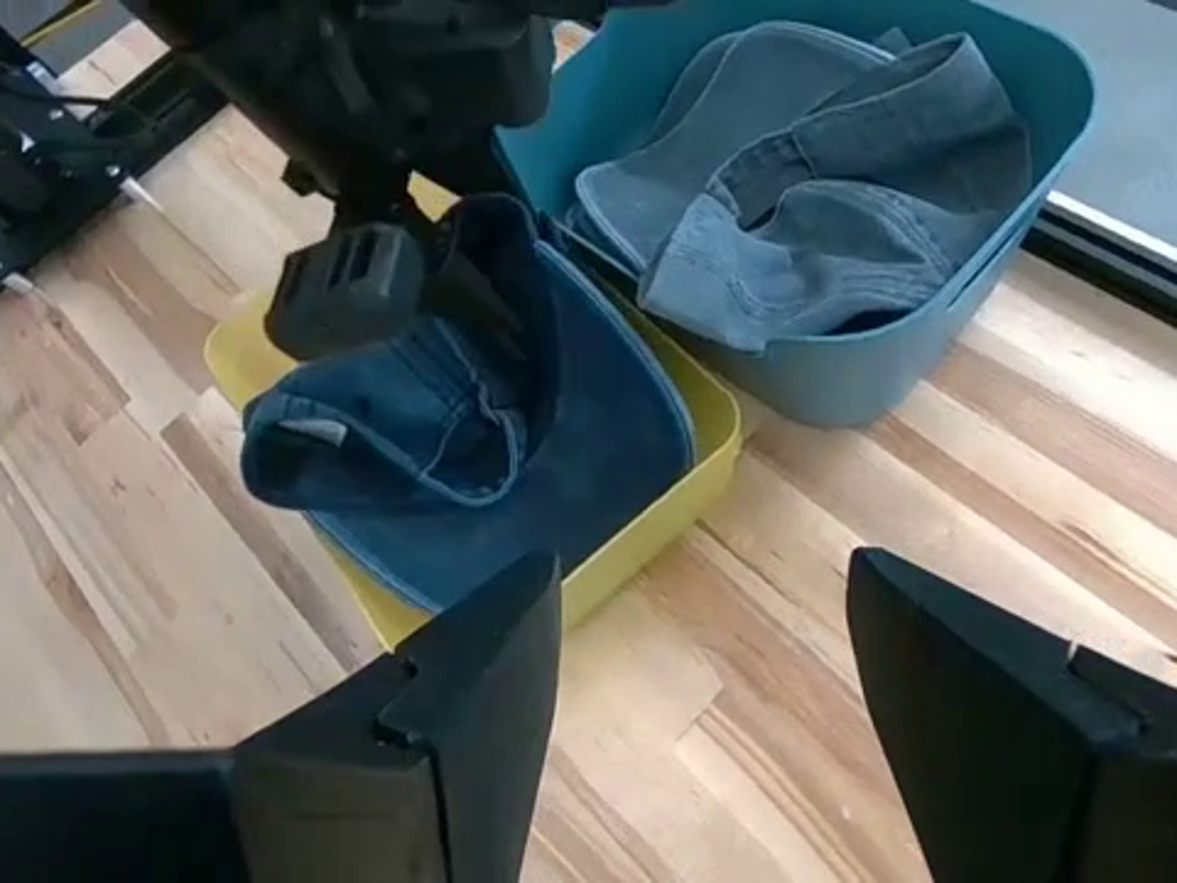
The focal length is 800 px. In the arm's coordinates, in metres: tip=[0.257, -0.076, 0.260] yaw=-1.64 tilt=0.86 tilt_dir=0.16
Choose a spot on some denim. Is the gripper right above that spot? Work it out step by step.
Denim: pixel (467, 445)
Going straight down, the gripper lands at: (827, 756)
Offset right in the image ≈ -0.158 m
Offset up in the image ≈ 0.144 m
Image right, in the arm's axes = (cos(yaw), sin(yaw)) = (cos(-1.64), sin(-1.64)) = (-0.069, -0.998)
Image up, in the arm's axes = (-sin(yaw), cos(yaw)) = (0.998, -0.069)
Move = offset right × image right + offset up × image up = -0.158 × (-0.069, -0.998) + 0.144 × (0.998, -0.069) = (0.155, 0.148) m
Target = tip + move = (0.257, -0.076) + (0.155, 0.148) = (0.412, 0.072) m
Distance to move = √(0.155² + 0.148²) = 0.214 m
Lined up (within 0.02 m)? 0.214 ≥ 0.02, so no
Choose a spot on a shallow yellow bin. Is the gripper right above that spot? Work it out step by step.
Shallow yellow bin: pixel (248, 366)
Going straight down, the gripper lands at: (827, 756)
Offset right in the image ≈ -0.302 m
Offset up in the image ≈ 0.212 m
Image right, in the arm's axes = (cos(yaw), sin(yaw)) = (cos(-1.64), sin(-1.64)) = (-0.069, -0.998)
Image up, in the arm's axes = (-sin(yaw), cos(yaw)) = (0.998, -0.069)
Move = offset right × image right + offset up × image up = -0.302 × (-0.069, -0.998) + 0.212 × (0.998, -0.069) = (0.232, 0.287) m
Target = tip + move = (0.257, -0.076) + (0.232, 0.287) = (0.489, 0.211) m
Distance to move = √(0.232² + 0.287²) = 0.369 m
Lined up (within 0.02 m)? 0.369 ≥ 0.02, so no
